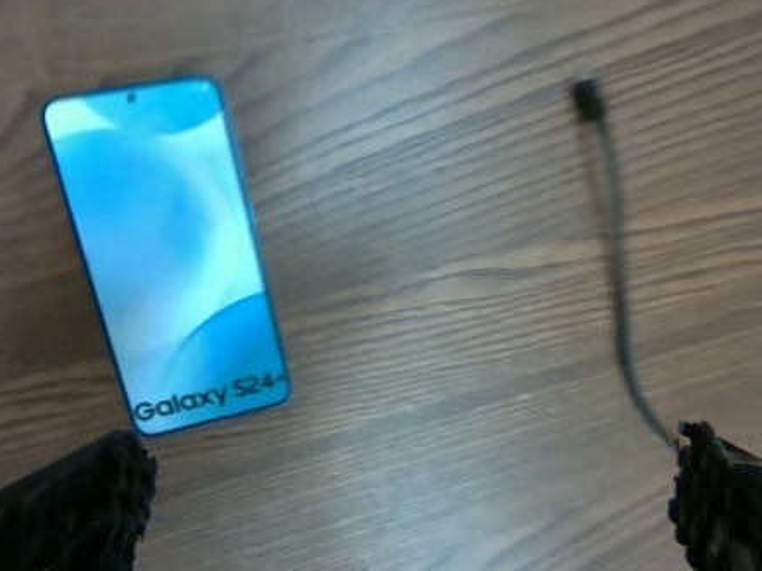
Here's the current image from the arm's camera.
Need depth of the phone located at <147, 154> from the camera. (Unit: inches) 9.6 inches.
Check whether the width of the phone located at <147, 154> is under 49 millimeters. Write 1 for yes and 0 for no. 0
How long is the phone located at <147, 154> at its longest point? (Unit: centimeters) 15.6 centimeters.
